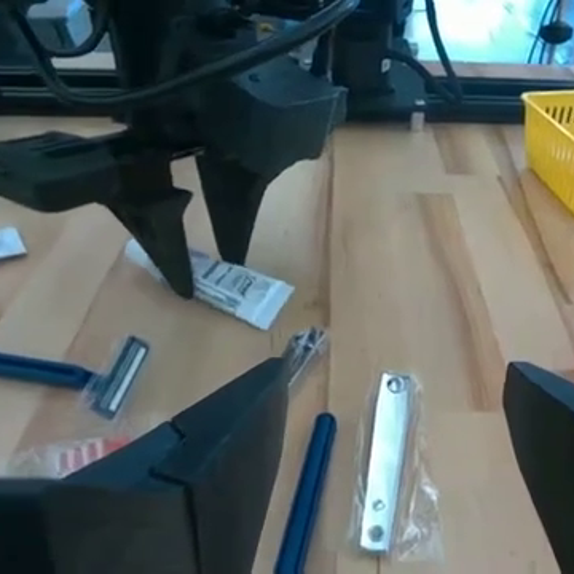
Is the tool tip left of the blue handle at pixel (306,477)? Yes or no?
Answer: No
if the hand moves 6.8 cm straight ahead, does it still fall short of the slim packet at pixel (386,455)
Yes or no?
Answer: Yes
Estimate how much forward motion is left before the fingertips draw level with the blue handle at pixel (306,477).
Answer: Looks like 7.6 cm.
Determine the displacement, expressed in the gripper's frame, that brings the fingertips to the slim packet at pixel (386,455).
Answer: Move 0.2 cm to the right, 8.9 cm down and 8.7 cm forward.
